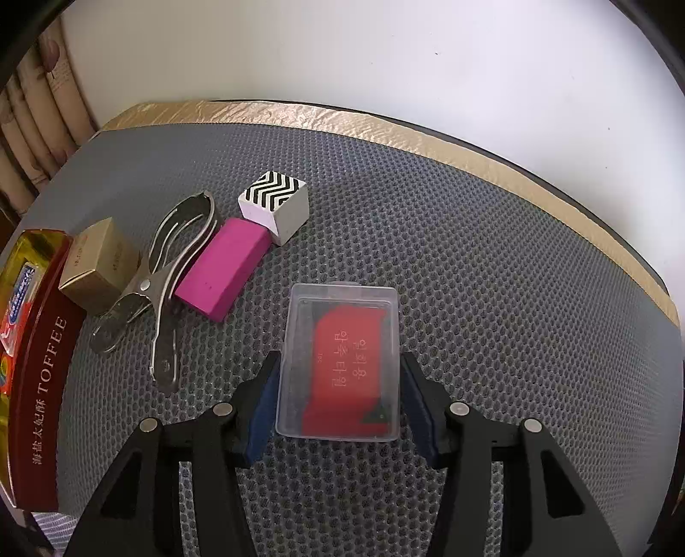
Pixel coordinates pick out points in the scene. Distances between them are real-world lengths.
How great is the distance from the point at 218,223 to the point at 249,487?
151 mm

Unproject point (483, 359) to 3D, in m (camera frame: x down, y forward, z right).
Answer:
(0.038, 0.128, 0.081)

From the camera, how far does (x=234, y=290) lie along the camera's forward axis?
0.438 feet

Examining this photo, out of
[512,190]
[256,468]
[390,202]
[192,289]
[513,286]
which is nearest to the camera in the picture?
[256,468]

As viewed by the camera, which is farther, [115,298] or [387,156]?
[387,156]

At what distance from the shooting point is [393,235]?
16.7 cm

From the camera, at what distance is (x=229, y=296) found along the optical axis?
0.427ft

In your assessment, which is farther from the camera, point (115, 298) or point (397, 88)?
point (397, 88)

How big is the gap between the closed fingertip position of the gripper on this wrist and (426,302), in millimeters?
58

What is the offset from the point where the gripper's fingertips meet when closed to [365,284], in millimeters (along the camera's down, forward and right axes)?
(-40, 19, 14)

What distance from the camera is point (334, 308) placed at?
12.0 centimetres

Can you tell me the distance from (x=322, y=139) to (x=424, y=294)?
0.175 meters

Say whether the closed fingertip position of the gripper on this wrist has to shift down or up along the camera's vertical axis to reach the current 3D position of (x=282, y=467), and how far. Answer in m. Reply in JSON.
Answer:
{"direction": "down", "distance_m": 0.046}

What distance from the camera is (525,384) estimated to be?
0.120 meters

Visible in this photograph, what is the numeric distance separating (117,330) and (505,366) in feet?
0.797

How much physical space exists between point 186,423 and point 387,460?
9.0 centimetres

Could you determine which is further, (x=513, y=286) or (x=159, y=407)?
(x=513, y=286)

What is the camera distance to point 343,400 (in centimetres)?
10.2

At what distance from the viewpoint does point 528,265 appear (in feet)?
0.525

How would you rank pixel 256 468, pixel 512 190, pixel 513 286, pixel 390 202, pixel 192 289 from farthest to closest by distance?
pixel 512 190
pixel 390 202
pixel 513 286
pixel 192 289
pixel 256 468

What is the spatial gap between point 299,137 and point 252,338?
196 mm

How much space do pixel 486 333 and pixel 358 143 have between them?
0.637 ft

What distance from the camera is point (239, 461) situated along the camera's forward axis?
0.061 metres

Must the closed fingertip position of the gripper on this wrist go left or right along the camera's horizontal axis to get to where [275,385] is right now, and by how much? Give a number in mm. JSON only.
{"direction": "left", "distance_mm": 28}

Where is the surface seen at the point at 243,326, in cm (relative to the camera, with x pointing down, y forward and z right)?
(1.9, 13.3, -5.2)

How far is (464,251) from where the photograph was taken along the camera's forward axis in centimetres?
16.2

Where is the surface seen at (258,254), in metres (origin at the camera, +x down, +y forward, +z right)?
(-0.021, 0.145, -0.047)
